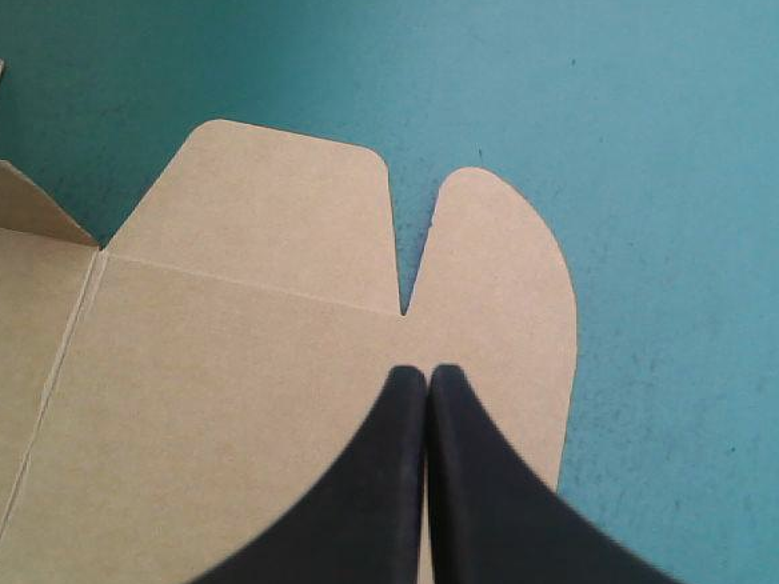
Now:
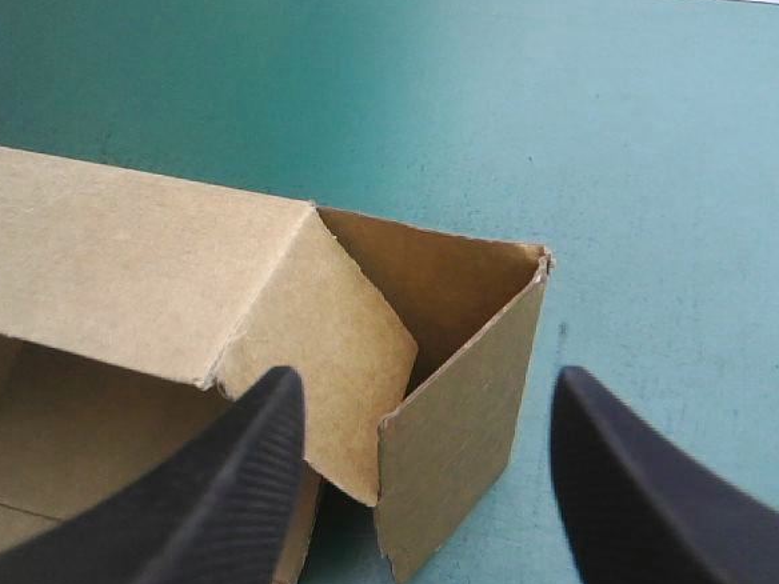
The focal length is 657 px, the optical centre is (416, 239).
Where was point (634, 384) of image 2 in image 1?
[569, 465]
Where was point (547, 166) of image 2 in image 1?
[501, 165]
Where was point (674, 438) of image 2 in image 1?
[605, 532]
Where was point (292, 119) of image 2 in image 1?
[182, 75]
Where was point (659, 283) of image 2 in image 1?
[615, 335]
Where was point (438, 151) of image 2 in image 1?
[367, 135]
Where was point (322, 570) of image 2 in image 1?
out of view
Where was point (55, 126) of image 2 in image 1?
out of view
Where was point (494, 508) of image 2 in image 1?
out of view
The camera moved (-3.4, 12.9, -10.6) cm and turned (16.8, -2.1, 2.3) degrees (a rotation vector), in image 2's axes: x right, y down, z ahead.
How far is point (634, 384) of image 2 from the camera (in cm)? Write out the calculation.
Same point in image 1: (569, 465)
Lens distortion: small
With the camera's turn undone = (569, 465) rotated by (-16.8, 2.1, -2.3) degrees = (637, 708)
Parallax in y = 708 - 384 = 324 px
Pixels from centre = 708 - 239 = 469 px
Depth = (focal length × move down - pixels from centre × move ahead) / parallax = (657 × 12.9 - 469 × (-10.6)) / 324 = (8475.3 - (-4971.4)) / 324 = 13446.7 / 324 = 41.5 cm
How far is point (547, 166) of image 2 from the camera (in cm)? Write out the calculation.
Same point in image 1: (501, 165)
Lens distortion: small
With the camera's turn undone = (501, 165) rotated by (-16.8, 2.1, -2.3) degrees = (528, 355)
Parallax in y = 355 - 166 = 189 px
Pixels from centre = 355 - 239 = 116 px
Depth = (focal length × move down - pixels from centre × move ahead) / parallax = (657 × 12.9 - 116 × (-10.6)) / 189 = (8475.3 - (-1229.6)) / 189 = 9704.9 / 189 = 51.3 cm
